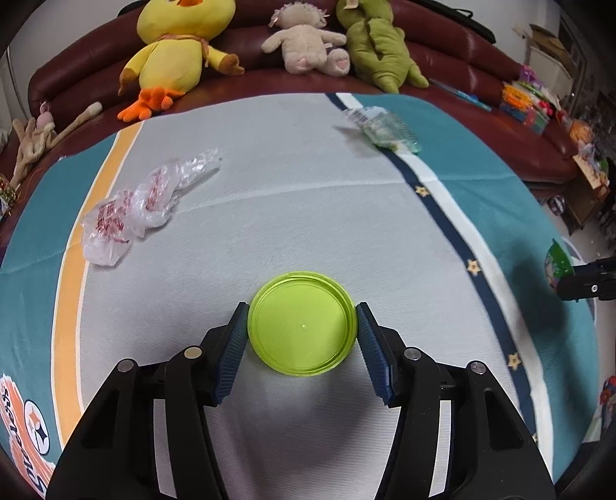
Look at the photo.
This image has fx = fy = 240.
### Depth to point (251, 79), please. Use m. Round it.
Approx. 0.54 meters

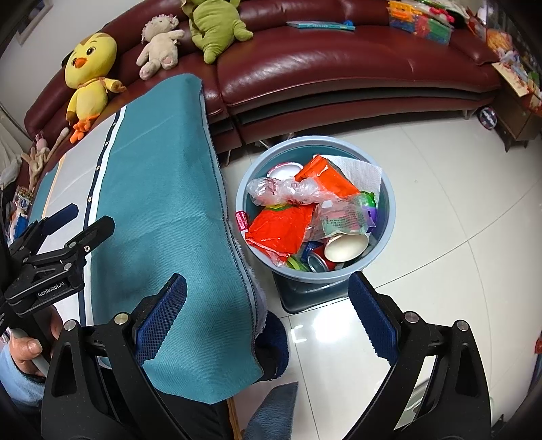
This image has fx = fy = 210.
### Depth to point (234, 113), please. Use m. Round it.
Approx. 0.61 meters

